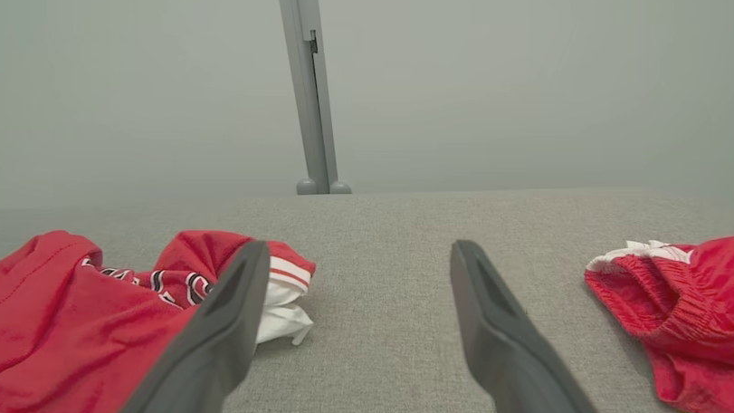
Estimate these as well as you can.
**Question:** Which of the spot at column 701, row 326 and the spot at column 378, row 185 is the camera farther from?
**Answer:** The more distant is the spot at column 378, row 185.

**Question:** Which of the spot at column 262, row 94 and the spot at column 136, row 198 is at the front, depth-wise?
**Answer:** It looks like the spot at column 262, row 94 is nearer.

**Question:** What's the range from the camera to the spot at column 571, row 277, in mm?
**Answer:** About 348 mm from the camera.

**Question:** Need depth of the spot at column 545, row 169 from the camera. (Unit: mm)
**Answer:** That's 767 mm.

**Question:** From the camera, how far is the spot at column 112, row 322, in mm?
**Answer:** It's roughly 262 mm from the lens.

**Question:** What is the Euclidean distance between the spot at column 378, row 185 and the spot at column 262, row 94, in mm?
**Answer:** That's roughly 259 mm.

